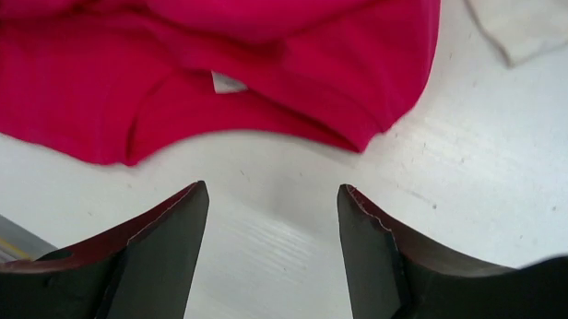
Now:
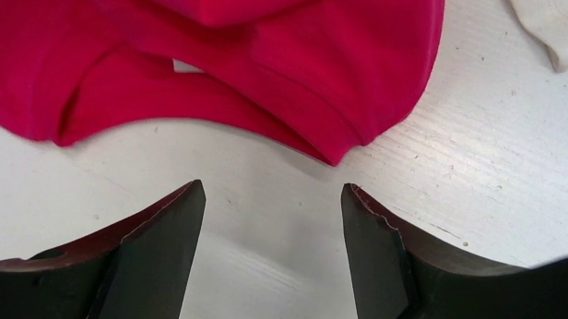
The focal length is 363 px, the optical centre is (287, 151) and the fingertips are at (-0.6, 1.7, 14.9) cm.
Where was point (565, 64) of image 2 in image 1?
[515, 61]
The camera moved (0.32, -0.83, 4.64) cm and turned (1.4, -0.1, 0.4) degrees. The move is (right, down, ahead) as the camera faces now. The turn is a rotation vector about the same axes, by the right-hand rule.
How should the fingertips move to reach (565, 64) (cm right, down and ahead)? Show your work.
In image 1: (515, 61)
Lens distortion: small
Corrected for the turn = (515, 61) rotated by (-1.4, 0.1, -0.4) degrees = (514, 69)
Disparity in x = 514 − 565 = -51 px
Pixels from centre = 514 − 287 = 227 px
Depth = (focal length × move right − pixels from centre × move ahead) / disparity = (363 × 0.32 − 227 × 4.64) / (-51) = (116.16 − 1053.28) / (-51) = -937.12 / (-51) = 18.4 cm
Right of the camera ≈ 14.4 cm
Down from the camera ≈ -4.5 cm
Offset = (right, down, depth) − fingertips = (14.4, -4.5, 18.4) − (-0.6, 1.7, 14.9) = (15.0, -6.2, 3.5) cm
Would closing now pinch that exact spot? no
